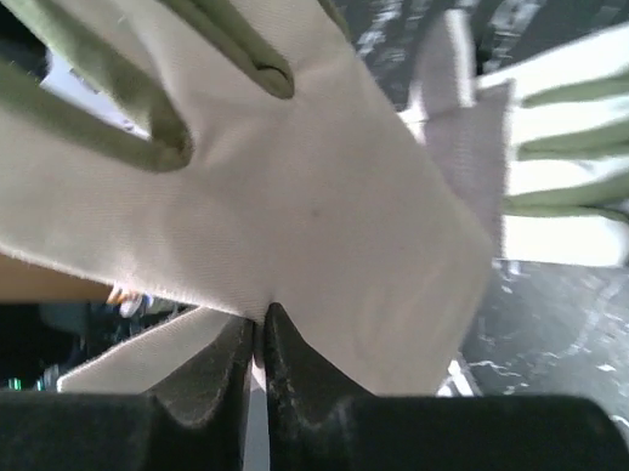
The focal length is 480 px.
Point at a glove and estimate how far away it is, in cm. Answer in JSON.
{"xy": [574, 132], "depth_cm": 29.6}
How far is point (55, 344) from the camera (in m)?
2.63
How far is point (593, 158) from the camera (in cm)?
28.5
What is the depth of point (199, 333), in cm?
14.3
